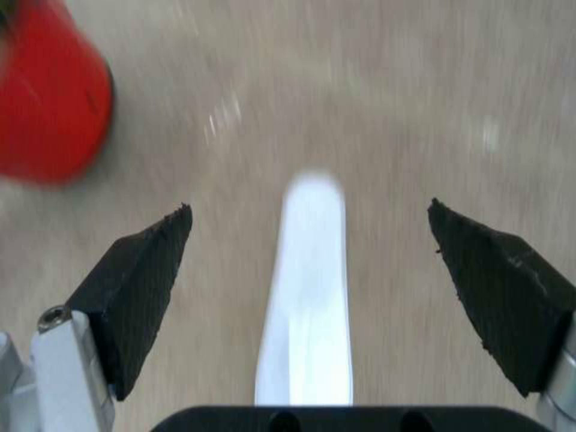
> More than 20 centimetres between the camera and the surface at (560,391)? Format: JSON
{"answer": false}
> Could you check which is nearer to the camera, the surface at (471,252) or the surface at (536,334)? Format: JSON
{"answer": "surface at (536,334)"}
> How much distance lies between the surface at (560,391) and the surface at (120,298), point to point in cm? Format: JSON
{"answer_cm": 10.8}
